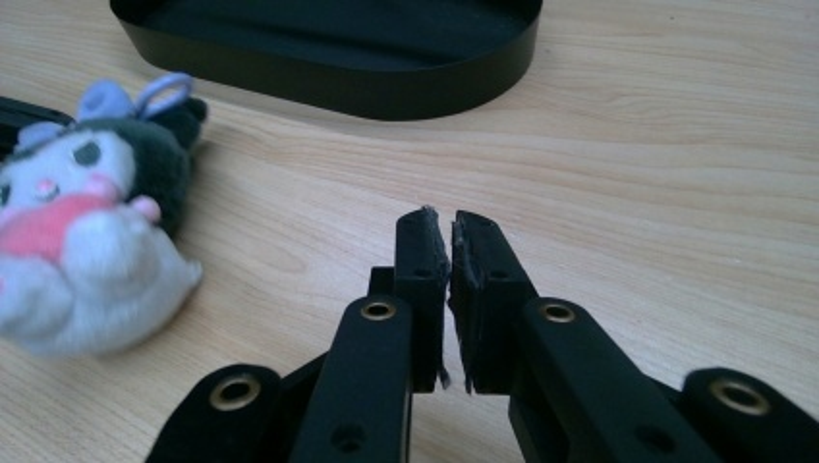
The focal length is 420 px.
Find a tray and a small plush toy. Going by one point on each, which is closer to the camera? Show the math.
Tray: at (387, 60), depth ≈ 25.7 cm
Small plush toy: at (97, 276), depth ≈ 12.3 cm
Comparison: 12.3 < 25.7
Closer: small plush toy
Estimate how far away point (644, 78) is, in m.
0.230
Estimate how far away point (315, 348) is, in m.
0.149
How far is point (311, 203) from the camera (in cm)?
19.2
